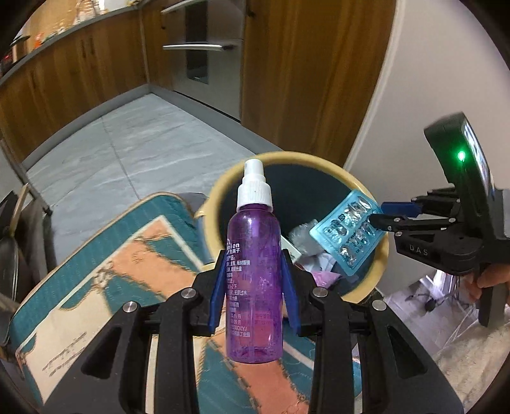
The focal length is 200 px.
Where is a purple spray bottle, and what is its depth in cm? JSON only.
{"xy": [254, 280], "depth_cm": 9.4}
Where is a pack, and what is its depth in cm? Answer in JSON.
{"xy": [349, 232], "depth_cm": 19.6}
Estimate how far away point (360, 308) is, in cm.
6.7
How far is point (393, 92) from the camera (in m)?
0.194
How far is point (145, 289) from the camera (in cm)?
20.1
